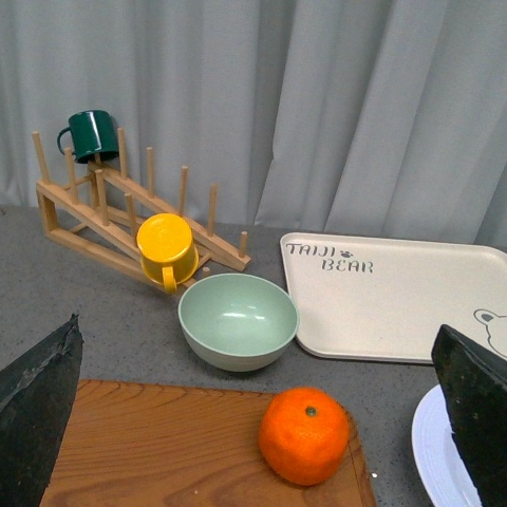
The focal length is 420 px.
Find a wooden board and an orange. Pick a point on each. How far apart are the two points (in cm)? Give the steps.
Wooden board: at (146, 444), depth ≈ 38.1 cm
Orange: at (303, 435), depth ≈ 32.8 cm
Offset across the image ≈ 13.5 cm
Depth offset = 38.1 - 32.8 = 5.3 cm
Distance = √(offset across the image² + depth offset²) = √(13.5² + 5.3²) = 14.5 cm
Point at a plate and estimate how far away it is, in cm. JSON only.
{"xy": [442, 469], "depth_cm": 36.2}
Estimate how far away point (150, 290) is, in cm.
58.5
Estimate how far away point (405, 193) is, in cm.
71.1
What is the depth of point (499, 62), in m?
0.592
